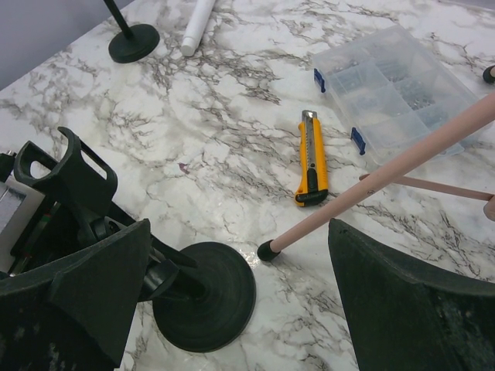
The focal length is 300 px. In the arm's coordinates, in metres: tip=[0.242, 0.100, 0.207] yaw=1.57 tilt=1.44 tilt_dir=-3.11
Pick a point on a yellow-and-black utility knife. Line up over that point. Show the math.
Yellow-and-black utility knife: at (312, 192)
Where the gripper would land: (282, 307)
Gap right in the image ≈ 0.044 m
Gap up in the image ≈ 0.119 m
Image right, in the arm's axes = (cos(yaw), sin(yaw)) = (cos(1.57), sin(1.57)) = (0.001, 1.000)
Image up, in the arm's axes = (-sin(yaw), cos(yaw)) = (-1.000, 0.001)
Move = gap right · image right + gap up · image up = 0.044 · (0.001, 1.000) + 0.119 · (-1.000, 0.001) = (-0.119, 0.044) m
Target = tip + move = (0.242, 0.100) + (-0.119, 0.044) = (0.123, 0.144) m
Distance to move = √((-0.119)² + 0.044²) = 0.127 m
Lined up to begin with (within 0.02 m)? 0.127 ≥ 0.02, so no
